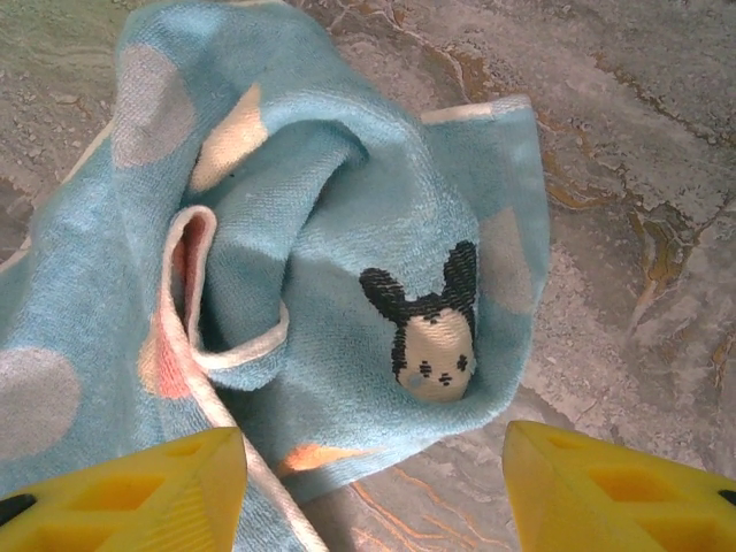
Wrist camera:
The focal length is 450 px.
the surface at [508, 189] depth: 18 cm
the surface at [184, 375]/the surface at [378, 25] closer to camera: the surface at [184, 375]
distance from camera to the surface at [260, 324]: 16 cm
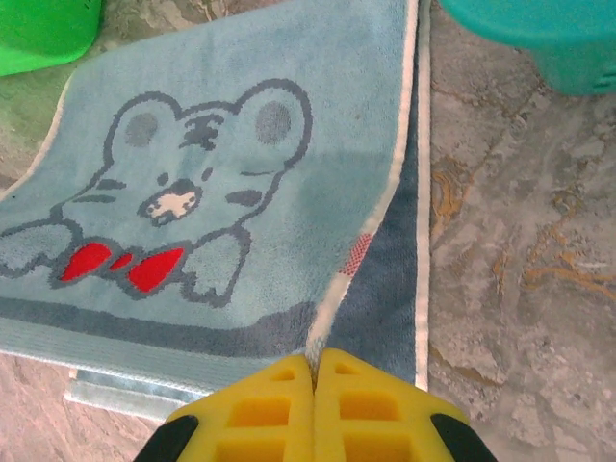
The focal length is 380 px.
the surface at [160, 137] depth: 26 cm
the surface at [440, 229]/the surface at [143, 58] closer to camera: the surface at [440, 229]
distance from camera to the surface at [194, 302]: 14 cm
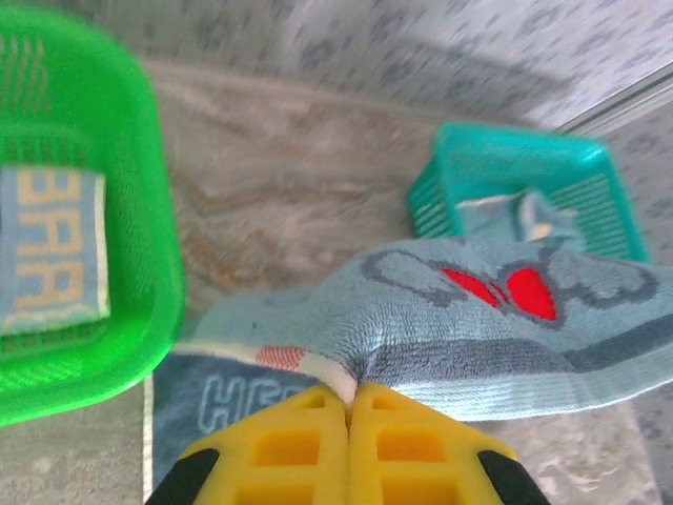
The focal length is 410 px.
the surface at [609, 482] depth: 57 cm
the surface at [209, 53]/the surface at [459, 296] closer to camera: the surface at [459, 296]
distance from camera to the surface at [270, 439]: 7 cm
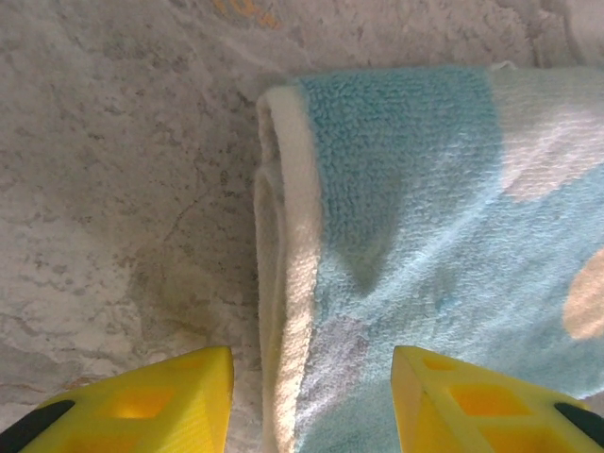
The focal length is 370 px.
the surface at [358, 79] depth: 8 cm
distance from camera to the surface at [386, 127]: 8 cm
